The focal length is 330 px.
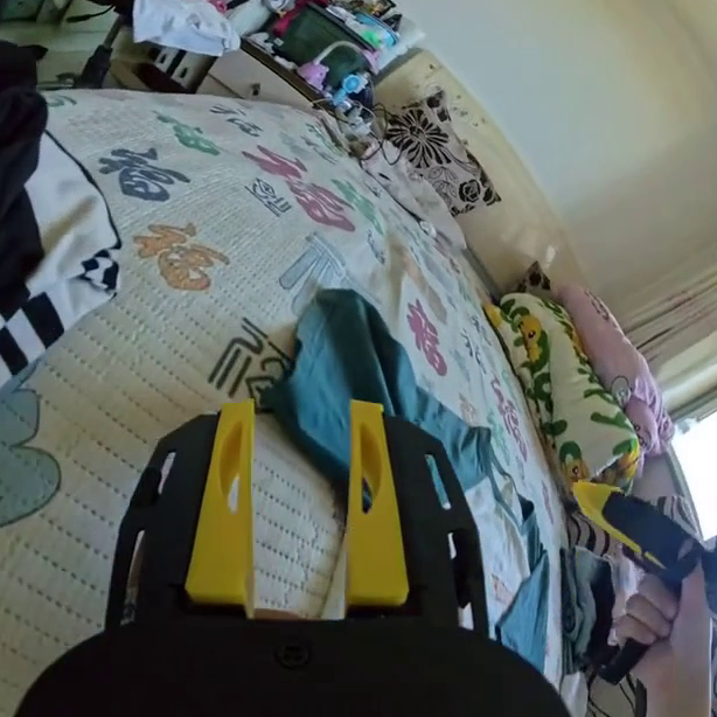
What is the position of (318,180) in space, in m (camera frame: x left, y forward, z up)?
(0.081, 0.706, 0.416)

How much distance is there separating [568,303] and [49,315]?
229.7 cm

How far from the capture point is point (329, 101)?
4.825 feet

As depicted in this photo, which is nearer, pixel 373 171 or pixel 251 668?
pixel 251 668

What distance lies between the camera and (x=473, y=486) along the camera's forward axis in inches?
19.25

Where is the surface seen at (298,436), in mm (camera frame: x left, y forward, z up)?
(47, 249, -61)

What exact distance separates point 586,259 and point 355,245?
2.546m

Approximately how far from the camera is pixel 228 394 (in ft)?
0.744

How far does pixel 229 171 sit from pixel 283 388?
0.355m

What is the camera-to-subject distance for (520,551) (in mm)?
507

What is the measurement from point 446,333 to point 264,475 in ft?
2.126

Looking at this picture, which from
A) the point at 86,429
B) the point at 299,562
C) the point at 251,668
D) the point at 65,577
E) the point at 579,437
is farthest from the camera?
the point at 579,437

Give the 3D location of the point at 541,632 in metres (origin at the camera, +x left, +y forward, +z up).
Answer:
(-0.412, 0.478, -0.543)

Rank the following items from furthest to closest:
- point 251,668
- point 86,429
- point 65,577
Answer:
point 86,429 → point 65,577 → point 251,668

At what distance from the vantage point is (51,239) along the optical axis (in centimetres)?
10.0

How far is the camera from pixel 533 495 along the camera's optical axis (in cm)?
81.8

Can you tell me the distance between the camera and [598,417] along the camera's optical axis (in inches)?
47.59

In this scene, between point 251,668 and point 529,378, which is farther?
point 529,378

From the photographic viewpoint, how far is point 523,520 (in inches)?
23.81

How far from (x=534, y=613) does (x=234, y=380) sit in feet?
2.311

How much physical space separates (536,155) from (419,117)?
949 millimetres

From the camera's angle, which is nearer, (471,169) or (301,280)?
(301,280)

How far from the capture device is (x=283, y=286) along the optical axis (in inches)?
13.84
